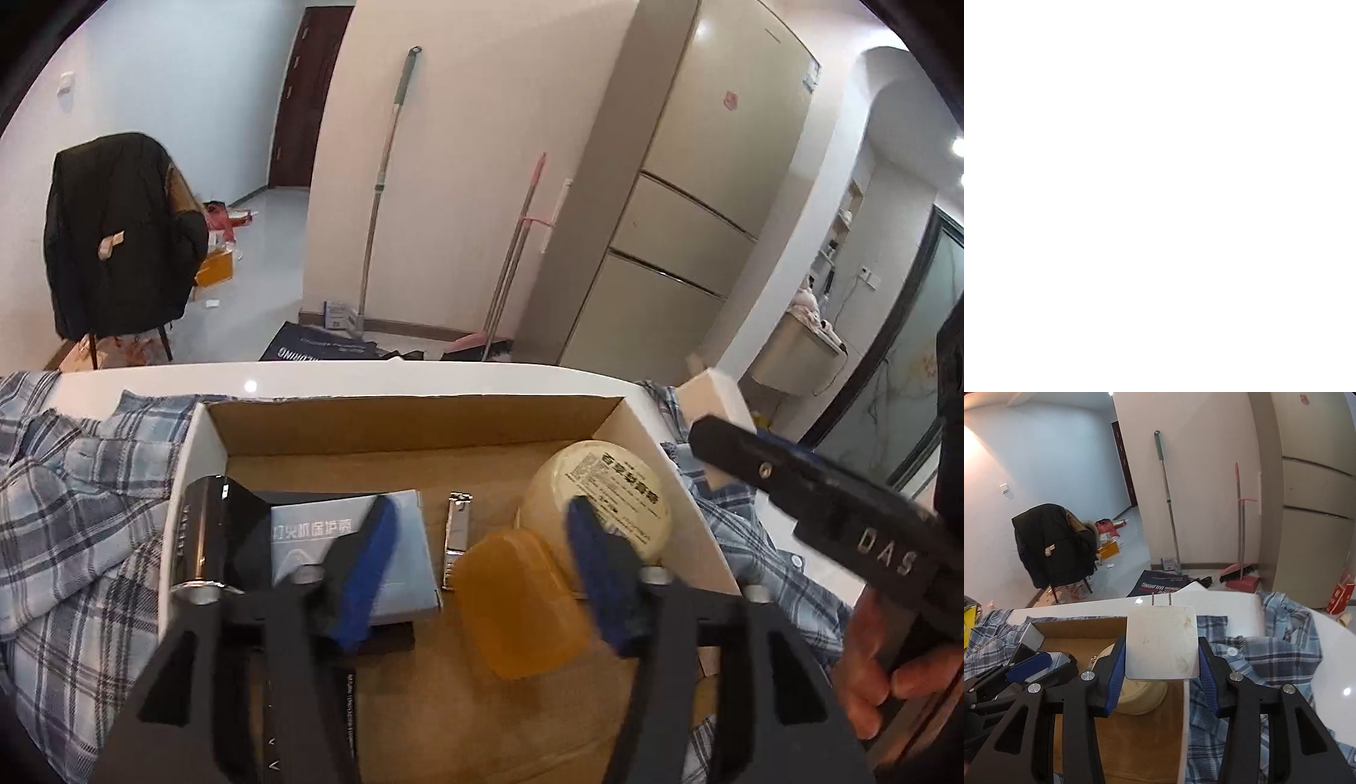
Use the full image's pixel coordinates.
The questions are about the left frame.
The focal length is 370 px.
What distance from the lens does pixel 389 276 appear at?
4.516ft

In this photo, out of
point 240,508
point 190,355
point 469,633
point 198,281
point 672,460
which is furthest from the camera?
point 198,281

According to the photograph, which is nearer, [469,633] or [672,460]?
[469,633]

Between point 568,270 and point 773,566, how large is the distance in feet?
3.830

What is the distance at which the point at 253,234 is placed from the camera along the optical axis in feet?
6.822

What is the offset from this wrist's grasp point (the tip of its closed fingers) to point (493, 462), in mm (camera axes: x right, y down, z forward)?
(7, -4, 80)

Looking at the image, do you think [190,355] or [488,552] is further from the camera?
[190,355]

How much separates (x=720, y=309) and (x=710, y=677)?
129.6cm

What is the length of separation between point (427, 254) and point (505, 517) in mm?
1344

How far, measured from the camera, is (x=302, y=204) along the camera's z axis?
9.176 feet

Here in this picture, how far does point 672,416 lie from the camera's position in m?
0.313

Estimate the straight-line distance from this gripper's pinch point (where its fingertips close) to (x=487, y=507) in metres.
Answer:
0.061

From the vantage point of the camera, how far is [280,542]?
11.5 centimetres

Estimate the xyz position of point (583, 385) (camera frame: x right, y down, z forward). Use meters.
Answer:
(0.090, -0.020, 0.323)

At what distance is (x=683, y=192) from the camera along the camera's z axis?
2.630 ft

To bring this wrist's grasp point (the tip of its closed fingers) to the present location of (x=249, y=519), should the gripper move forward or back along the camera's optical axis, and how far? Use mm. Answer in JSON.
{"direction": "back", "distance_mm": 21}

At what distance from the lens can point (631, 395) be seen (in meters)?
0.336

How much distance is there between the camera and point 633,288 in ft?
3.323

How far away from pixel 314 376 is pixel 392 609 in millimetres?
177

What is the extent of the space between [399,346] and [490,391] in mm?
1296

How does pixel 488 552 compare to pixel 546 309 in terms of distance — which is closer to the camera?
pixel 488 552

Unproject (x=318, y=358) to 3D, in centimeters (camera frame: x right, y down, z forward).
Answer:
(-62.4, -18.5, 131.1)

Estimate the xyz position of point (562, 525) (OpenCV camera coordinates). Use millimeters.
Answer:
(32, 48, 142)

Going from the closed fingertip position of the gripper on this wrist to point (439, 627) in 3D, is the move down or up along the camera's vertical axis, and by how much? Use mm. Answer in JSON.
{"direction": "down", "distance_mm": 61}

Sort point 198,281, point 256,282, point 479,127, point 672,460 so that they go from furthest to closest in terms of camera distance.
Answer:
point 256,282 → point 198,281 → point 479,127 → point 672,460

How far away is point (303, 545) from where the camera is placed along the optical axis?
0.116 metres

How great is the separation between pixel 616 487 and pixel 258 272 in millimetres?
2211
